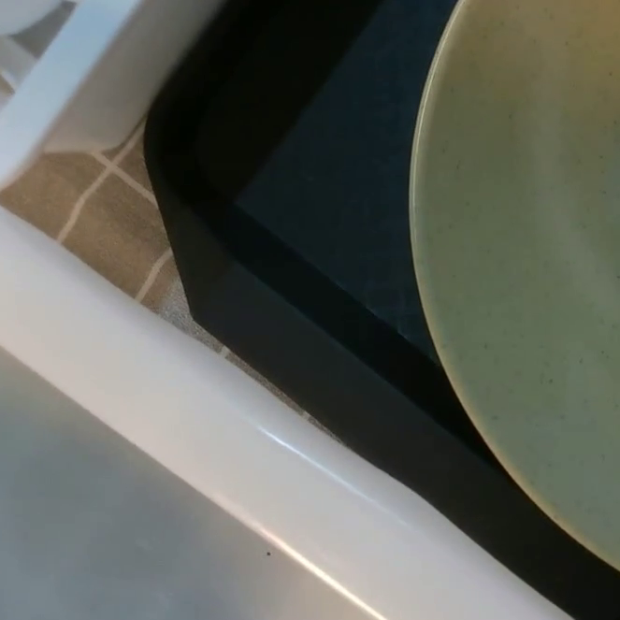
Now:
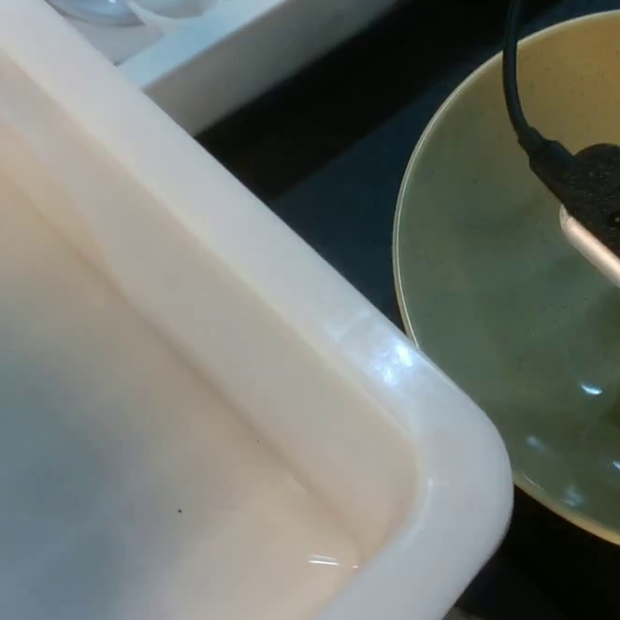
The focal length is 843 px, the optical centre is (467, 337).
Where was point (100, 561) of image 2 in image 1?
[206, 617]
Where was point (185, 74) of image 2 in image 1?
[97, 78]
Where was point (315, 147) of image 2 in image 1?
[305, 66]
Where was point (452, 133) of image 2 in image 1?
[463, 79]
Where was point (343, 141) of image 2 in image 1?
[337, 49]
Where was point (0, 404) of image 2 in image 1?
[55, 469]
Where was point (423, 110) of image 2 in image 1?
out of view
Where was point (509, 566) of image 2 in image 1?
out of view
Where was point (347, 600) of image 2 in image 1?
out of view
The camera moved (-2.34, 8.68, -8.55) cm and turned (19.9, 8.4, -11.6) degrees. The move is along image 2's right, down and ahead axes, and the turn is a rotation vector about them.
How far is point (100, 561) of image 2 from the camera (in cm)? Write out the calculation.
Match in image 1: (206, 617)
Lens distortion: small
Without the rotation = (206, 617) rotated by (-19.9, -8.4, 11.6) degrees = (-110, 942)
Shift in y = 942 - 561 = 381 px
Pixels from centre = 942 - 337 = 605 px
Depth = (focal length · move down - pixels from centre · move ahead) / shift = (843 · 8.68 - 605 · (-8.55)) / 381 = (7317.24 - (-5172.75)) / 381 = 12489.99 / 381 = 32.8 cm
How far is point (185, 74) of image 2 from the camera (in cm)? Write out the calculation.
Match in image 1: (97, 78)
Lens distortion: small
Without the rotation = (97, 78) rotated by (-19.9, -8.4, 11.6) degrees = (-1, 288)
Shift in y = 288 - 74 = 214 px
Pixels from centre = 288 - 337 = -49 px
Depth = (focal length · move down - pixels from centre · move ahead) / shift = (843 · 8.68 - (-49) · (-8.55)) / 214 = (7317.24 - 418.95) / 214 = 6898.29 / 214 = 32.2 cm
